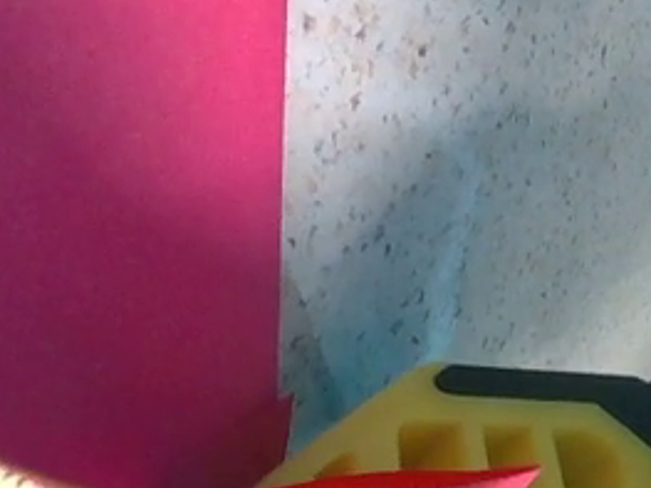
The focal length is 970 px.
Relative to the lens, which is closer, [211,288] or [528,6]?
[211,288]

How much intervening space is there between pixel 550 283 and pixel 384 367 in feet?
0.340

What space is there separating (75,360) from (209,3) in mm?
43

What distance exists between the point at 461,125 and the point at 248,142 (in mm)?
72

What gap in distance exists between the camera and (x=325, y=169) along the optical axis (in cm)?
14.6

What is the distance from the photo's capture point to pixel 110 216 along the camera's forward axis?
105 millimetres

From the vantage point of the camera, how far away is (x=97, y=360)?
4.35 inches

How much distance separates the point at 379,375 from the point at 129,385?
0.260ft

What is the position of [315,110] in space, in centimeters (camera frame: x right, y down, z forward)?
(-0.1, -1.9, 13.8)

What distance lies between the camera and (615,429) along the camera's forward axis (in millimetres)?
147

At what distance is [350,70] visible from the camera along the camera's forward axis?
0.143 m

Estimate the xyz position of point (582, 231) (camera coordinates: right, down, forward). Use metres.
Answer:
(0.078, -0.004, 0.291)

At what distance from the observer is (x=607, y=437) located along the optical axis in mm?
145

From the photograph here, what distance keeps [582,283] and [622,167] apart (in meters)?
0.040

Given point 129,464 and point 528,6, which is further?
point 528,6

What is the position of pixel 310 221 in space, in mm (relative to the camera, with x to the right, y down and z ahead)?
(-2, -3, 147)

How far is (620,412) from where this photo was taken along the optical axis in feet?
0.494

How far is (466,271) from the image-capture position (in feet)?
0.696

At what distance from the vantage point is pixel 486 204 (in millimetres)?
211

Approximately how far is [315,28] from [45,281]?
0.054 m
